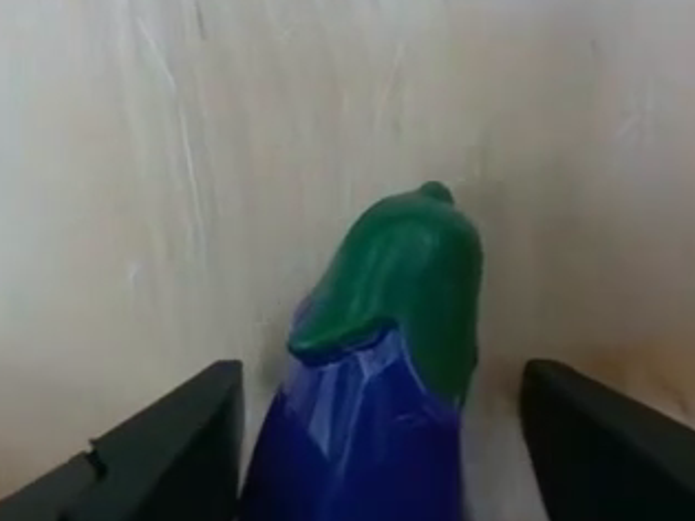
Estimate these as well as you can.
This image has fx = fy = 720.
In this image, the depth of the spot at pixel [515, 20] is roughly 11.3 centimeters.
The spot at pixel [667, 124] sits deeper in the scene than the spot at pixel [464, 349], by 2.4 centimeters.
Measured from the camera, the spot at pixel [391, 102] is 11.6 centimeters away.
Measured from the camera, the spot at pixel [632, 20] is 11.2 centimeters away.
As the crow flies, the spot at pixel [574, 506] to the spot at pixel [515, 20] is 7.2 centimeters.
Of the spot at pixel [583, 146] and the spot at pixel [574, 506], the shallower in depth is the spot at pixel [574, 506].
